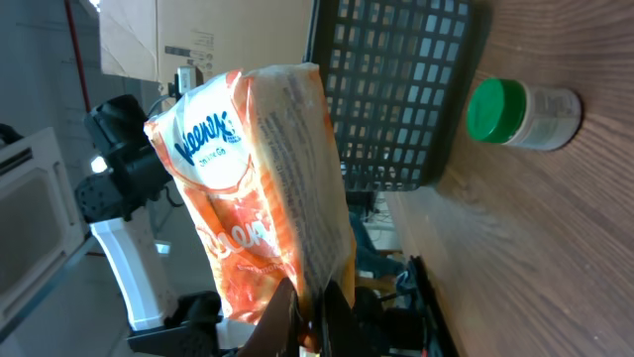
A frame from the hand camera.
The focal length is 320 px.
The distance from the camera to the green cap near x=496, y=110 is 31.4cm.
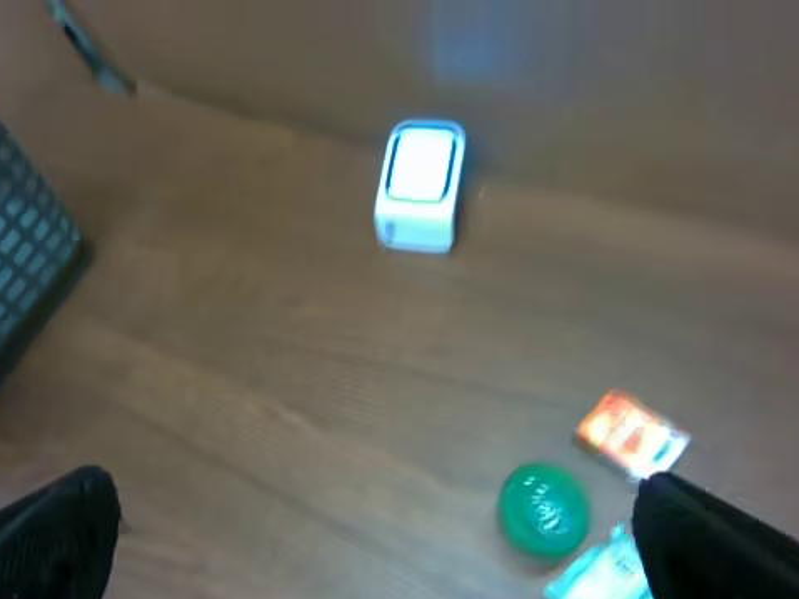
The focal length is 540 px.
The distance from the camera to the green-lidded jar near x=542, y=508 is 39.3cm.
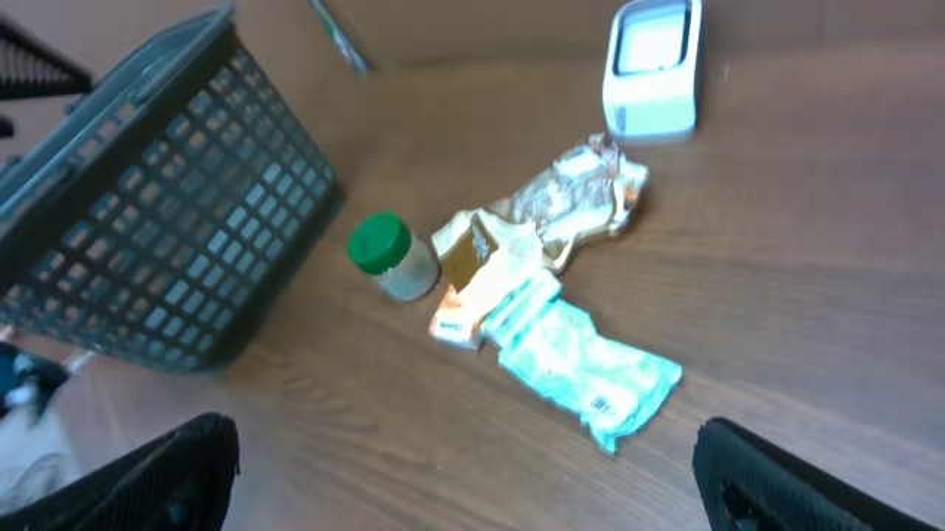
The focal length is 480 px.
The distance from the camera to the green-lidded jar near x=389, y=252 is 47.1cm.
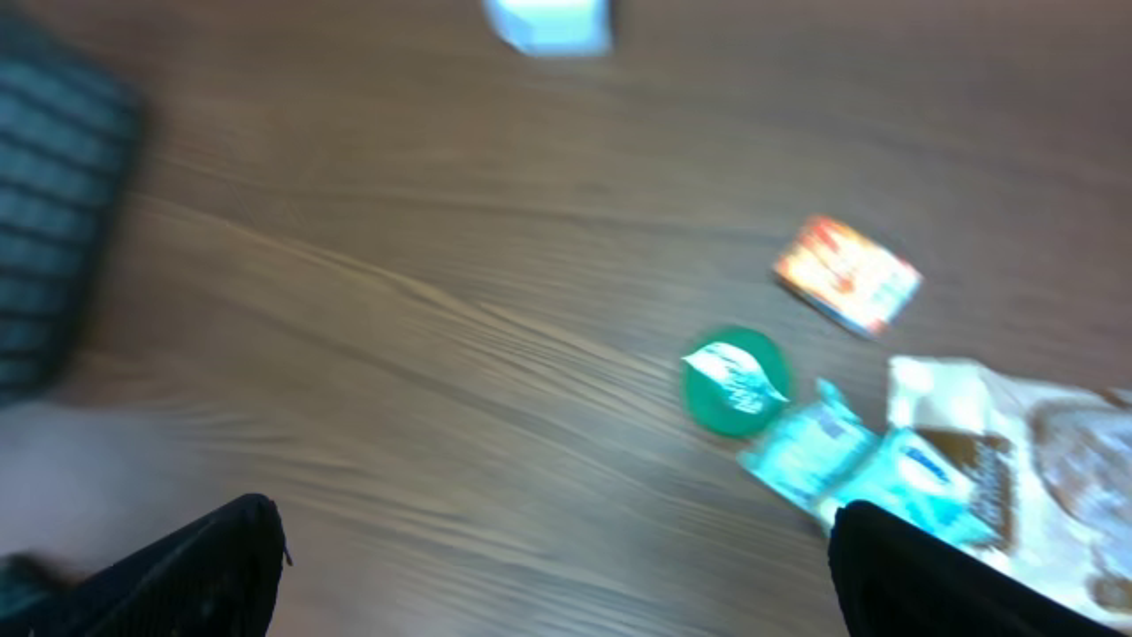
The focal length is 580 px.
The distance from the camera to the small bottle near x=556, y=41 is 48.4cm.
